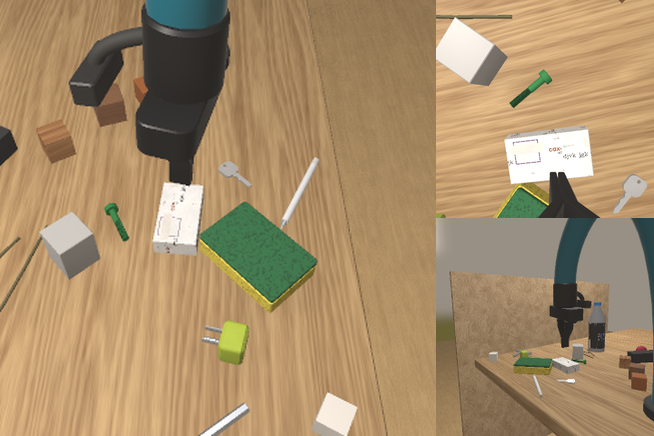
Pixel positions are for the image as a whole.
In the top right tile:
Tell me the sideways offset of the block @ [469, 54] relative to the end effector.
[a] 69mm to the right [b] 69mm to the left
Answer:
b
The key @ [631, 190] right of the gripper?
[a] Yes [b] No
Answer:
a
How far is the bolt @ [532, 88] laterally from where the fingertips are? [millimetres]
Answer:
18mm to the left
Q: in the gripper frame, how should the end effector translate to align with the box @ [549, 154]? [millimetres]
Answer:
1mm to the left / 3mm up
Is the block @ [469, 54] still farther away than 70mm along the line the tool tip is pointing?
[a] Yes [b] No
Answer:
b
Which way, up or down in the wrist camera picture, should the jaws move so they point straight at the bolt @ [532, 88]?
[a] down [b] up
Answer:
b
